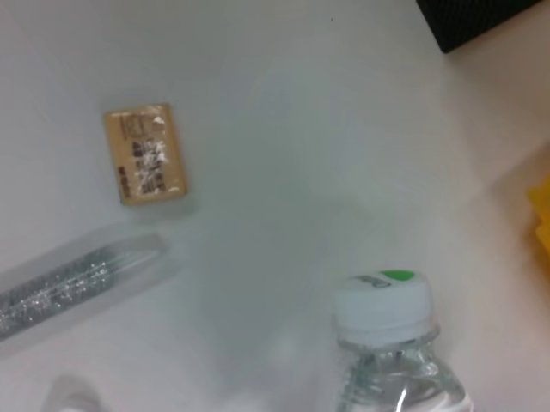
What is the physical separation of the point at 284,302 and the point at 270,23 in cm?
10.4

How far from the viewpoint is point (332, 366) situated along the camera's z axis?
0.201 meters

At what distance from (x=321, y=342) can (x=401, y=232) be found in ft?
0.174

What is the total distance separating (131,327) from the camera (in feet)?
0.608

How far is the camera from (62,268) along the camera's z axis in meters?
0.177

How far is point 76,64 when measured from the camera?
181 mm

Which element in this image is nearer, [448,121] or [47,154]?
[47,154]

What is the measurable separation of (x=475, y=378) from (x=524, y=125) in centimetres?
10.5

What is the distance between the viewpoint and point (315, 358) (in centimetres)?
19.9

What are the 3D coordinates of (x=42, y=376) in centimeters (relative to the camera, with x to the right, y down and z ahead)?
(-8.1, 5.8, 18.0)

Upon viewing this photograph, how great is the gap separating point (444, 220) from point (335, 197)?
0.046m

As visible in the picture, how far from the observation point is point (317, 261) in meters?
0.199

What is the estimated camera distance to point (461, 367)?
0.694 ft

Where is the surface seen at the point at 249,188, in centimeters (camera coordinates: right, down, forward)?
(-1.2, -0.7, 19.3)

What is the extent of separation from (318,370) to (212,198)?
77 mm

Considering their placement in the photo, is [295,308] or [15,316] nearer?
[15,316]

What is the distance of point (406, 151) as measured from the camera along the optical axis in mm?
205

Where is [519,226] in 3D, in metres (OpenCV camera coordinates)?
(0.098, 0.008, 0.216)

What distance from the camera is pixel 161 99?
0.186 meters

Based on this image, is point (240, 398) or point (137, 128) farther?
point (240, 398)
